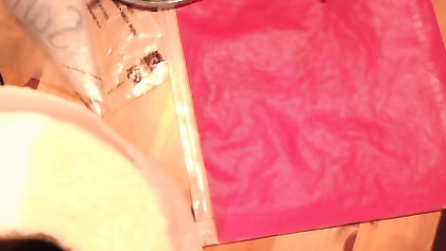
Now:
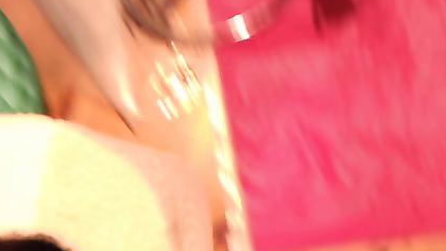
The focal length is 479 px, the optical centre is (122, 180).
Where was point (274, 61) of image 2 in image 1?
[239, 44]
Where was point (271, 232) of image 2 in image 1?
[239, 218]
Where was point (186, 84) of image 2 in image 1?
[150, 67]
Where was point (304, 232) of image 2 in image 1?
[272, 217]
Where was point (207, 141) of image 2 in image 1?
[173, 128]
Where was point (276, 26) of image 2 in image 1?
[240, 7]
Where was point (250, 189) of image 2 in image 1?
[214, 172]
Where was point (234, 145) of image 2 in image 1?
[200, 130]
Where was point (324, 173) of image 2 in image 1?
[291, 158]
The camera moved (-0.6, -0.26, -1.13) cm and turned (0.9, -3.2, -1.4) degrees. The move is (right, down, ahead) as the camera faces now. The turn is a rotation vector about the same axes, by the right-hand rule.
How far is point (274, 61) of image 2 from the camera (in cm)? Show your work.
Same point in image 1: (239, 44)
Lens distortion: small
Corrected for the turn = (239, 44) rotated by (-0.9, 3.2, 1.4) degrees = (270, 53)
Shift in y = 53 - 61 = -8 px, too small to triangulate
Depth: about 33.1 cm
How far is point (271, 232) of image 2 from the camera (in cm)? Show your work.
Same point in image 1: (239, 218)
Lens distortion: small
Corrected for the turn = (239, 218) rotated by (-0.9, 3.2, 1.4) degrees = (267, 229)
Shift in x = 267 - 271 = -4 px, too small to triangulate
Depth: about 31.6 cm
